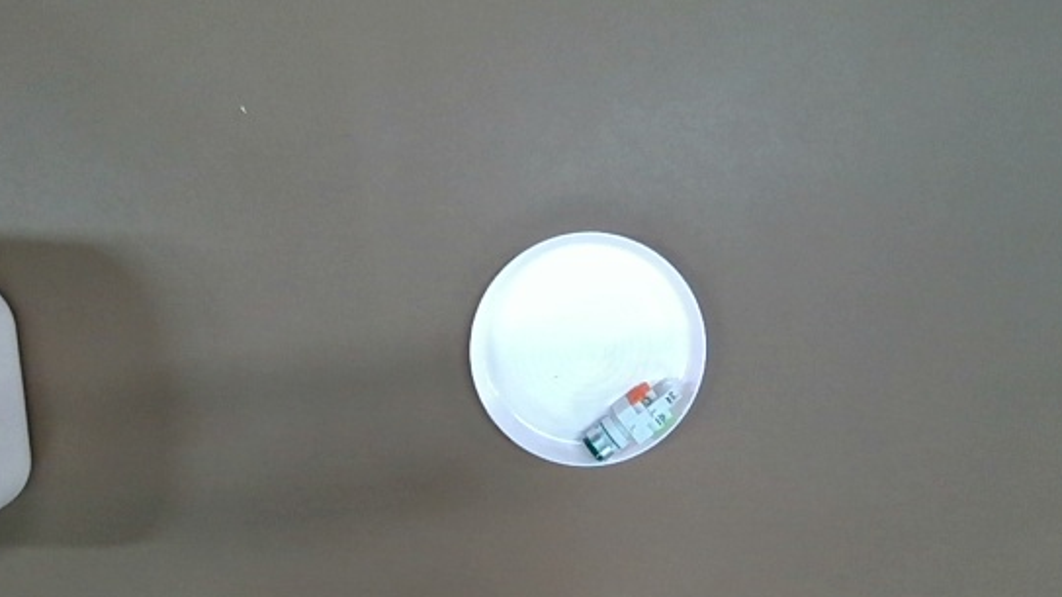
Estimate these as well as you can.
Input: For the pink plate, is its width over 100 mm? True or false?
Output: True.
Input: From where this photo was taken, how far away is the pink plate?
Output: The distance from the camera to the pink plate comes out to 601 mm.
